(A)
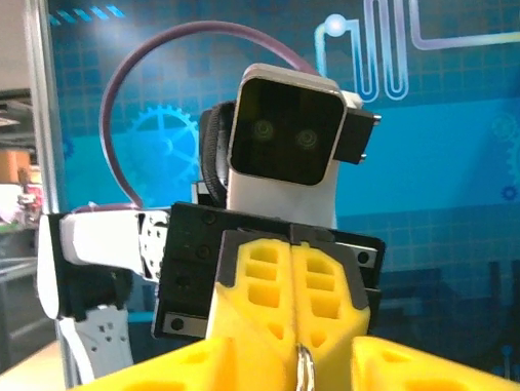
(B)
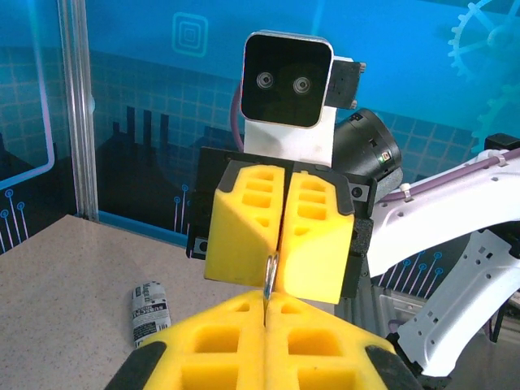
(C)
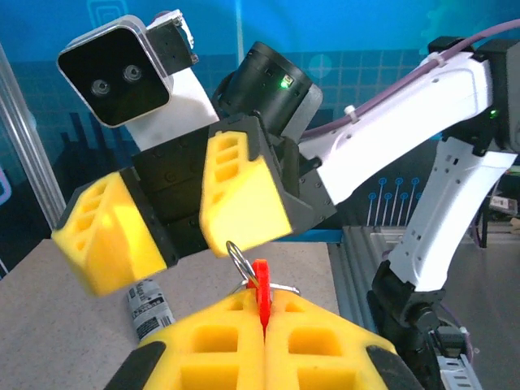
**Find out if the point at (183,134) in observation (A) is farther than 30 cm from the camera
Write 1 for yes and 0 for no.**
1

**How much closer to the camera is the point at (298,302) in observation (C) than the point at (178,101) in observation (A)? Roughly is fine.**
69 cm

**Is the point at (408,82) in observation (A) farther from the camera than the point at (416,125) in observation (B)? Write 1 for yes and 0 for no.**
1

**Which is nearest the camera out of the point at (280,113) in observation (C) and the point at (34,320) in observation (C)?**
The point at (280,113) in observation (C)

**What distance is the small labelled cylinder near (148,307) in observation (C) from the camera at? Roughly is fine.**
Roughly 54 cm

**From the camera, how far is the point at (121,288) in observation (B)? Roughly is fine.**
Roughly 63 cm

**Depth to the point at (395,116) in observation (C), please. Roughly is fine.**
Roughly 28 cm

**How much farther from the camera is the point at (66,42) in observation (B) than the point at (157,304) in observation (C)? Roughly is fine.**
12 cm

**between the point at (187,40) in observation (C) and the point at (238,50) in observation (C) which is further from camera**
The point at (238,50) in observation (C)

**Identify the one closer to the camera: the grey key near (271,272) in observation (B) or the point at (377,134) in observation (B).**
The grey key near (271,272) in observation (B)

